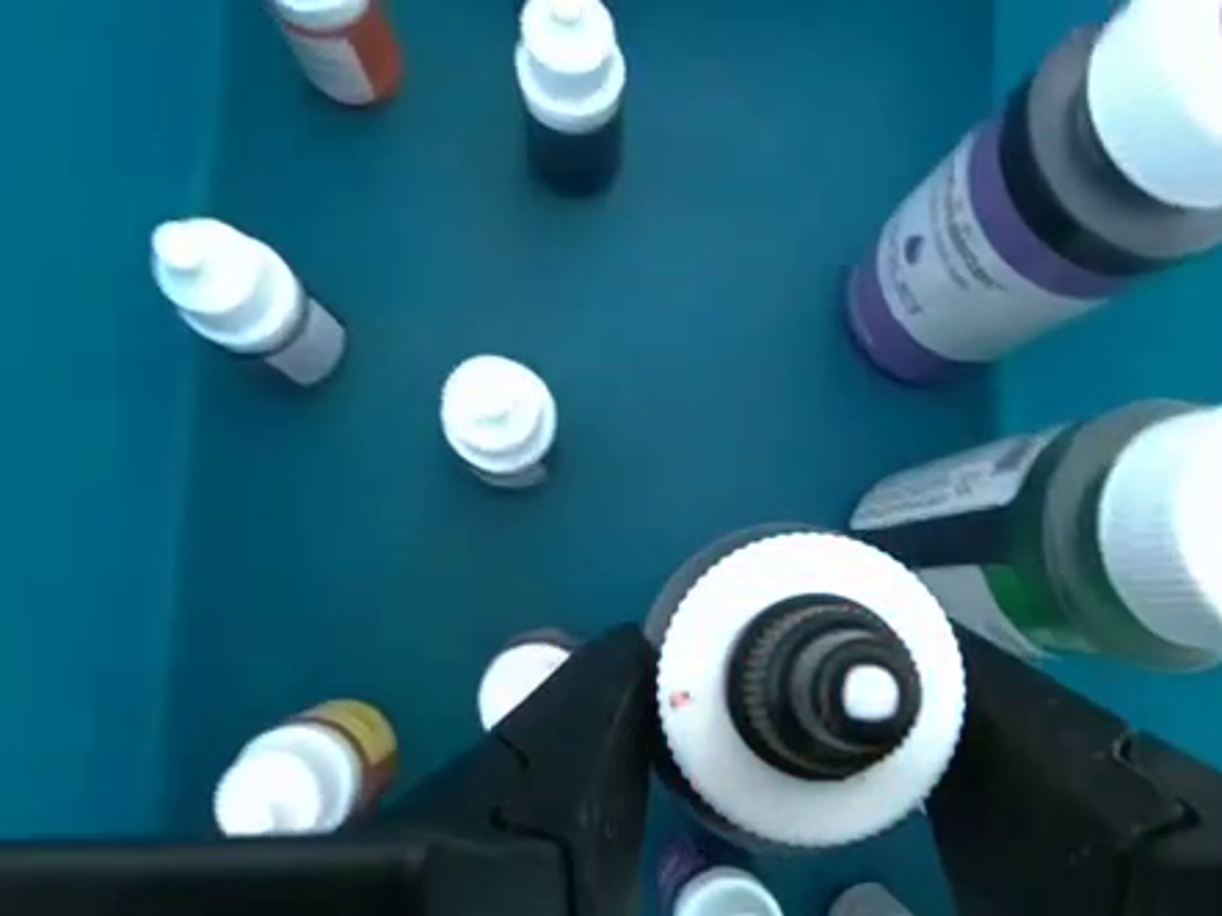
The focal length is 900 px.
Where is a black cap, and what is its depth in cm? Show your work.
Position in the image: (815, 646)
Opposite edges: (735, 721), (909, 651)
Span in the image = sqrt((909 - 735)^2 + (721 - 651)^2) = 188 px
Actual span: about 1.6 cm
Depth = focal length * actual span / span in the image = 900 * 1.6 / 188 = 7.7 cm
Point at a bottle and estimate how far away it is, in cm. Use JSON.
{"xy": [227, 280], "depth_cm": 13.1}
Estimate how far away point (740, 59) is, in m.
0.19
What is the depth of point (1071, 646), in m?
0.12
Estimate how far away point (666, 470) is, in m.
0.18
